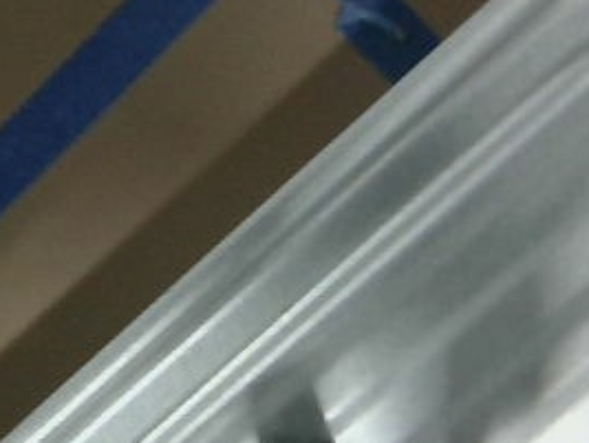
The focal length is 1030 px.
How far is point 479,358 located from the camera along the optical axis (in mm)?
165

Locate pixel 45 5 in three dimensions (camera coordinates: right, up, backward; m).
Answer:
(-0.038, 0.034, -0.155)

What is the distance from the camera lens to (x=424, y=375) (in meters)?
0.165

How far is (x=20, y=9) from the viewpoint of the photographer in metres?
0.154

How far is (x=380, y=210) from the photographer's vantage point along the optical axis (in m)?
0.160

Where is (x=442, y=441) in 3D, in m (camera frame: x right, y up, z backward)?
(0.023, -0.034, -0.166)

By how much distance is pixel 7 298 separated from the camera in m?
0.160

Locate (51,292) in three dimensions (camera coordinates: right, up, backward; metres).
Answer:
(-0.038, -0.011, -0.160)

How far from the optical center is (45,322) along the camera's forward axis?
161 mm

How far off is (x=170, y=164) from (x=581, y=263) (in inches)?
2.52

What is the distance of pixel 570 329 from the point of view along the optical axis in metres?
0.165

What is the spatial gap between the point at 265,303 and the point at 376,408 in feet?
0.079

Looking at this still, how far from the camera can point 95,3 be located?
0.155 metres

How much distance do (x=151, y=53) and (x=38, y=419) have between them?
0.198 ft

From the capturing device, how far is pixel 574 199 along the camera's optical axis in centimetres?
16.3

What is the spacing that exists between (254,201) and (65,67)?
0.036 metres

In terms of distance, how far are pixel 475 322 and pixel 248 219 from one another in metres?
0.038
